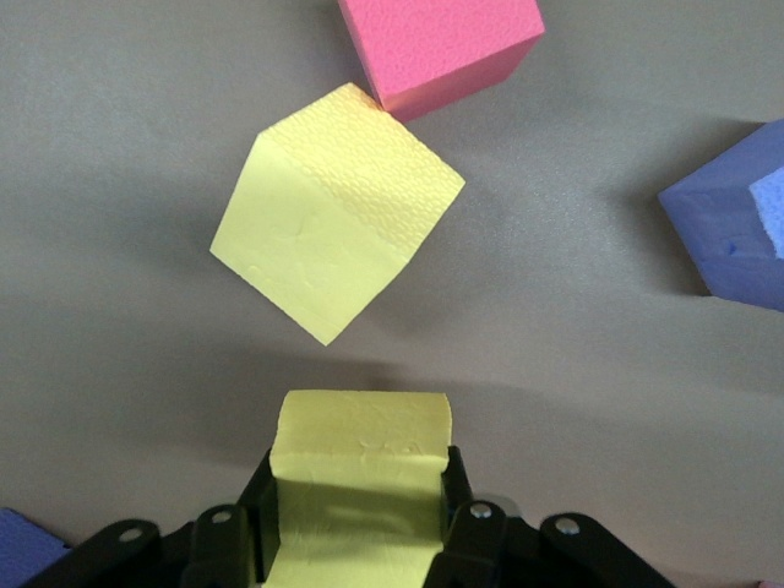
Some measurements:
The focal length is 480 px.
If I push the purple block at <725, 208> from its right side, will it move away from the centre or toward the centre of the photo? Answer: toward the centre
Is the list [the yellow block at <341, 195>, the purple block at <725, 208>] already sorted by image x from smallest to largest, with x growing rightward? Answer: yes
